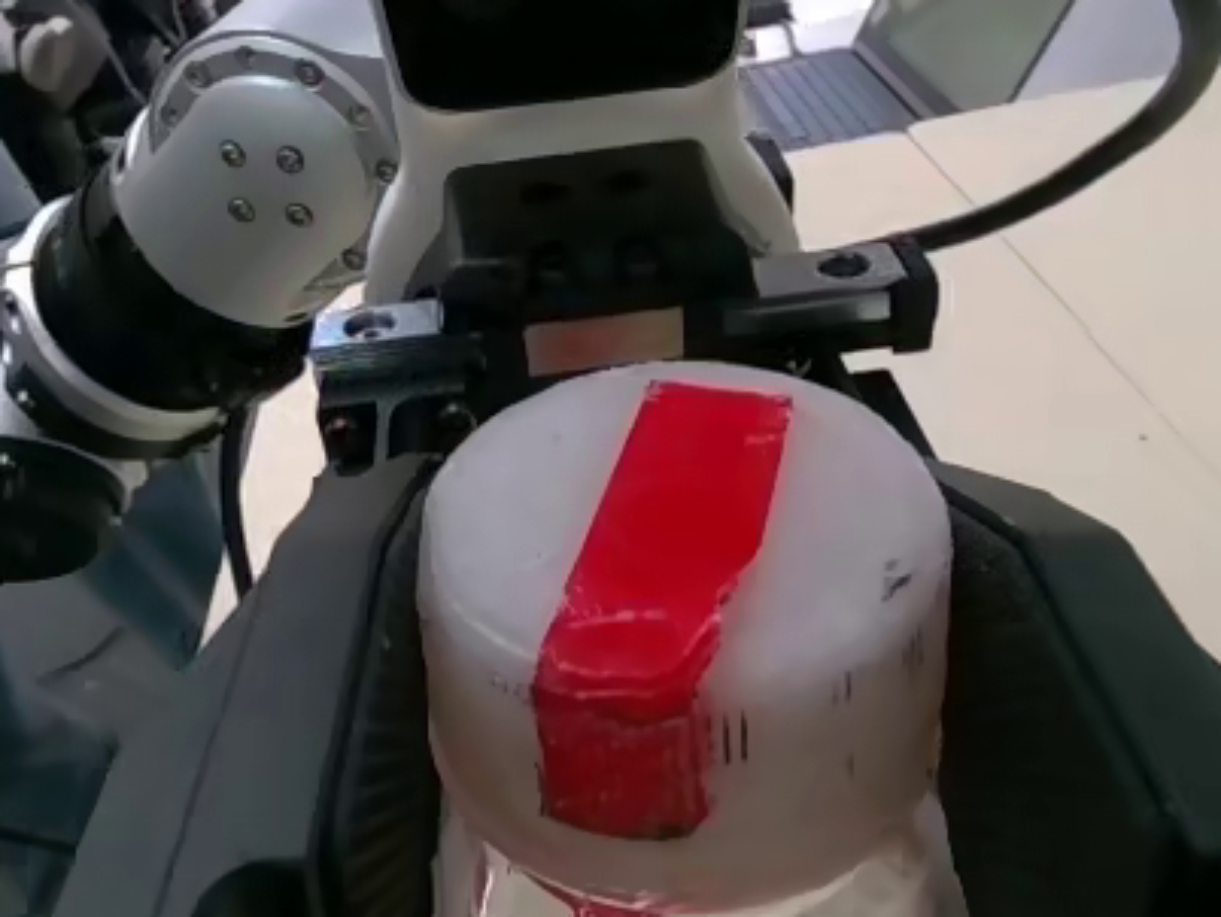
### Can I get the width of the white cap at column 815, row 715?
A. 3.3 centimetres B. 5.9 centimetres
A

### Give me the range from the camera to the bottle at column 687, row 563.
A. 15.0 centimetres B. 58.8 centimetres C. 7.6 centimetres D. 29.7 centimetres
C

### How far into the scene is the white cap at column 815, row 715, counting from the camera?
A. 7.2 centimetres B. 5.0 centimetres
A

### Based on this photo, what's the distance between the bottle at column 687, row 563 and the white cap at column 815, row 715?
1.2 centimetres

